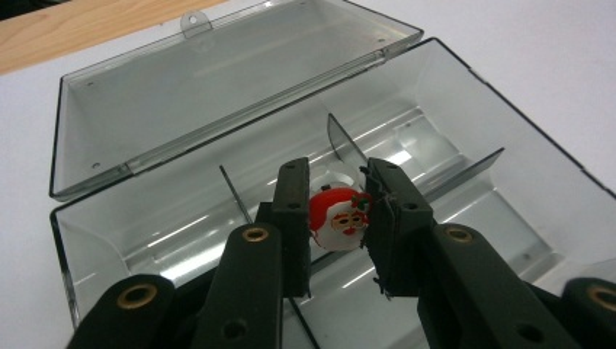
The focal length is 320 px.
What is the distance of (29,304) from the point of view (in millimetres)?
141

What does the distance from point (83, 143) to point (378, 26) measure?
202 millimetres

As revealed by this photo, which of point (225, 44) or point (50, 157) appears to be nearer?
point (50, 157)

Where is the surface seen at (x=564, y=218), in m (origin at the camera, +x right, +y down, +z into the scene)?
(0.115, 0.020, 0.141)

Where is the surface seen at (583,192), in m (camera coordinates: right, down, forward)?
(0.110, 0.007, 0.125)

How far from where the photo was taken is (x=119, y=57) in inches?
8.23

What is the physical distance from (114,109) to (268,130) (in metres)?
0.096

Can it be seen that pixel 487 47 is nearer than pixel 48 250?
No

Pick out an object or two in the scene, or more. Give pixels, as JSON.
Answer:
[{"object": "open clear box", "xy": [465, 102]}]

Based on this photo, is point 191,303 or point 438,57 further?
point 438,57

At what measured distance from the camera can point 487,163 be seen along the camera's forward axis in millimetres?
155

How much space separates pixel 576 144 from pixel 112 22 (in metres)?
0.339

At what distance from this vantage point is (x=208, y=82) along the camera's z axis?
0.200m

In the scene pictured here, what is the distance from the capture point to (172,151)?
0.422 feet

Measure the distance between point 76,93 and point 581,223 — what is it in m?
0.277

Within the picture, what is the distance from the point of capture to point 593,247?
138 millimetres

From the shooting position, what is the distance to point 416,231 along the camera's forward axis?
0.073m

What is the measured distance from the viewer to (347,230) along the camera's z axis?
86 millimetres
